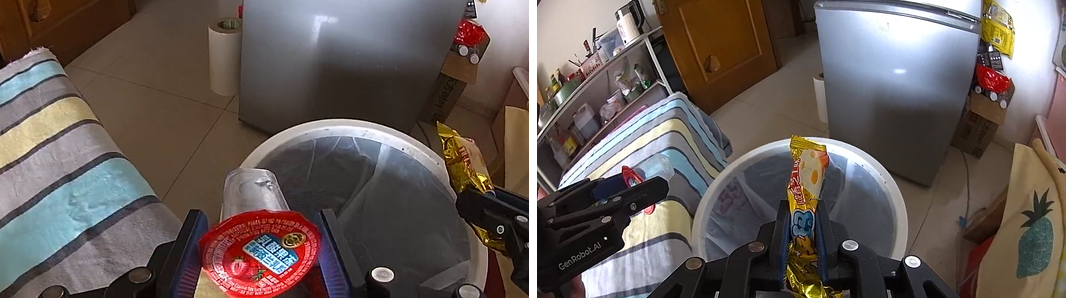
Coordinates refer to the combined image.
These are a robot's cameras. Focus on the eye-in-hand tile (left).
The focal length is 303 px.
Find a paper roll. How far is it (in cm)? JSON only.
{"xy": [225, 58], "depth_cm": 94.3}
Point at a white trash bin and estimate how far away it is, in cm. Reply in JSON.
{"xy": [478, 252], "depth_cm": 20.5}
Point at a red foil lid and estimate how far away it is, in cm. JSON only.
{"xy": [261, 252], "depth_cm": 10.1}
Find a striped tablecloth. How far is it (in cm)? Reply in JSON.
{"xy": [21, 168], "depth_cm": 18.5}
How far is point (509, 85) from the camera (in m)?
0.96
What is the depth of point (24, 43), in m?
0.89
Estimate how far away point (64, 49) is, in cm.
109.7
